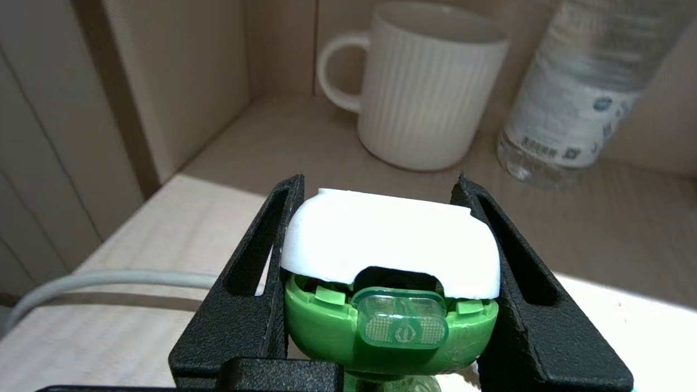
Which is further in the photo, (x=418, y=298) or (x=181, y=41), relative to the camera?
(x=181, y=41)

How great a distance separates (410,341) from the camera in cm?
6.4

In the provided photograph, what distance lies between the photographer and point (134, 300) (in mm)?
166

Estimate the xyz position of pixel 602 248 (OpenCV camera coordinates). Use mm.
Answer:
(163, 34, 229)

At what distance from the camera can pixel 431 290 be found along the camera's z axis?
2.79 inches

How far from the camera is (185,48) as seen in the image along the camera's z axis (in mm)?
222

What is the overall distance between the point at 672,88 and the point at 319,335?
0.35 meters

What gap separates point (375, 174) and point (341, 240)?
0.19 metres

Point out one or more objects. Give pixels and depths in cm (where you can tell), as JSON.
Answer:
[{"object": "mug", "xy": [425, 86], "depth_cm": 22.9}, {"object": "grey-white cord", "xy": [104, 279]}]

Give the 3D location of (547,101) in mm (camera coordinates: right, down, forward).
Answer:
(132, -63, 239)

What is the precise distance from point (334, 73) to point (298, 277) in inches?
9.46

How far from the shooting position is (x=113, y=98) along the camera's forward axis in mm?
192

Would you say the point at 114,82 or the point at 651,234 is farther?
the point at 651,234

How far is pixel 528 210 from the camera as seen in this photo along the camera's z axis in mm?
249

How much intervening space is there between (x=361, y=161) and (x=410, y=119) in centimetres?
4.8

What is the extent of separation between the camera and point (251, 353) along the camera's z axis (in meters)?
0.06

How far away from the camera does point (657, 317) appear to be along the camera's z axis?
0.19 m

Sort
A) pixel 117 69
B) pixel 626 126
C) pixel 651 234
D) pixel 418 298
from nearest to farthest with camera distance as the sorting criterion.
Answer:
pixel 418 298 < pixel 117 69 < pixel 651 234 < pixel 626 126
